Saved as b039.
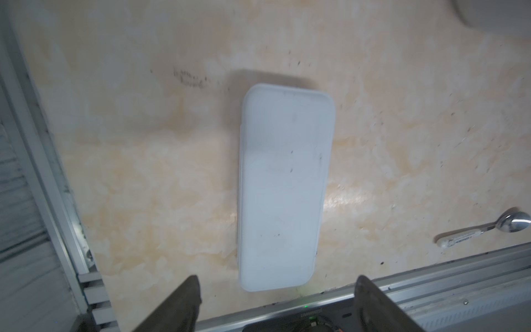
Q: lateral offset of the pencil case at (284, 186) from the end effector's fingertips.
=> right: 1.4 centimeters
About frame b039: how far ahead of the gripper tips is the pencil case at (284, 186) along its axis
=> 9.8 centimeters
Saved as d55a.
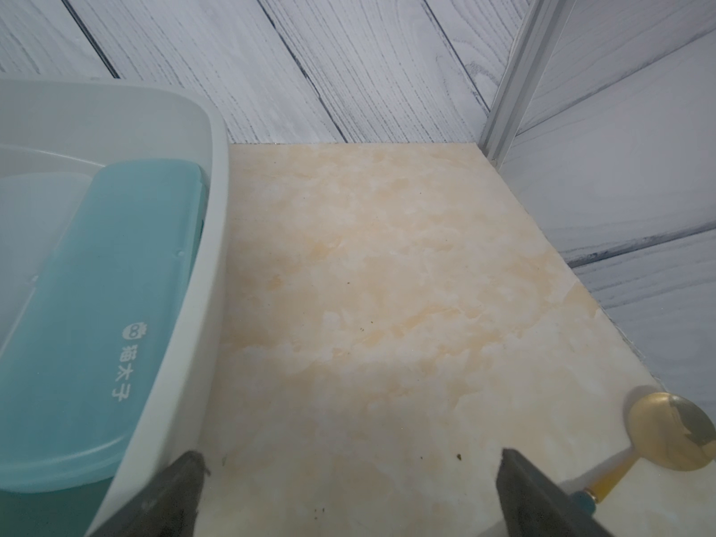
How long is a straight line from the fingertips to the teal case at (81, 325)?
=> 14.6 centimeters
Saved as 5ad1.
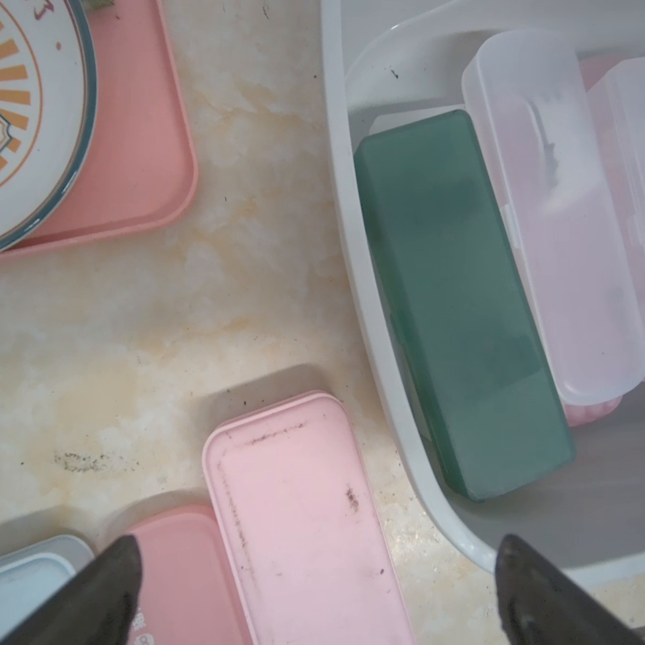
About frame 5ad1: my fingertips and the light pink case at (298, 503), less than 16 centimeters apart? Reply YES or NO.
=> YES
